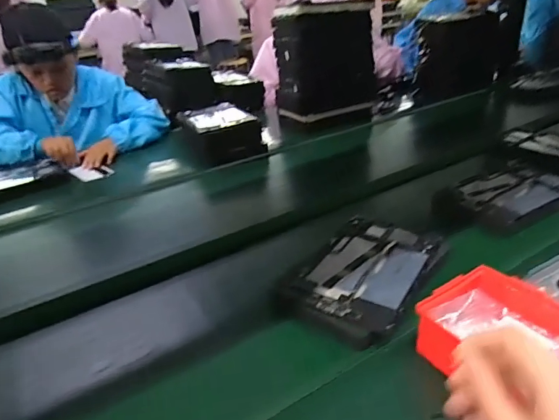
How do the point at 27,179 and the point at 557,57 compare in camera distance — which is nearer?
the point at 27,179

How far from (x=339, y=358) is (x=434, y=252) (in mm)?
240

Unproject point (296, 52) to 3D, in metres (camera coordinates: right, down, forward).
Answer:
(0.043, -0.395, 1.065)

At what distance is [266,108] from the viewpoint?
1.45 meters

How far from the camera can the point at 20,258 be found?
3.730 ft

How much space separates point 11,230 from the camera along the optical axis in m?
1.09

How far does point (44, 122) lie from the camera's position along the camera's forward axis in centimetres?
111.4

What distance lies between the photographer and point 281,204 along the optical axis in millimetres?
1122

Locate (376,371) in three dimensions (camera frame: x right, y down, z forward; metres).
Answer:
(0.104, 0.172, 0.454)

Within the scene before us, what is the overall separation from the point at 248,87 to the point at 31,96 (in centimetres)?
61.7

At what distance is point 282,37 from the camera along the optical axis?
1.09m

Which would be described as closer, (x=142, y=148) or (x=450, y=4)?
(x=142, y=148)

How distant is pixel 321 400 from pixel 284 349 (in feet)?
0.27

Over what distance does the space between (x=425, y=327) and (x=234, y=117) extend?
724 mm

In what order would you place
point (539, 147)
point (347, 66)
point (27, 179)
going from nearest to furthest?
point (539, 147) → point (27, 179) → point (347, 66)

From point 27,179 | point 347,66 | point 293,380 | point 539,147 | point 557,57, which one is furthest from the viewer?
point 557,57

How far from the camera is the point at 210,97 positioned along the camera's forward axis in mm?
1343

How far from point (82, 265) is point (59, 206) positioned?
0.22m

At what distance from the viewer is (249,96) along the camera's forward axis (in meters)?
1.39

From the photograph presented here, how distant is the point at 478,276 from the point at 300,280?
221 mm

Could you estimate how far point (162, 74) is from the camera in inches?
49.60

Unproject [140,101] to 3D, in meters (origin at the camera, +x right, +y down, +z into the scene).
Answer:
(-0.383, -0.297, 1.167)

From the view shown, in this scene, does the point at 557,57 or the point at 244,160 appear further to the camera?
the point at 557,57
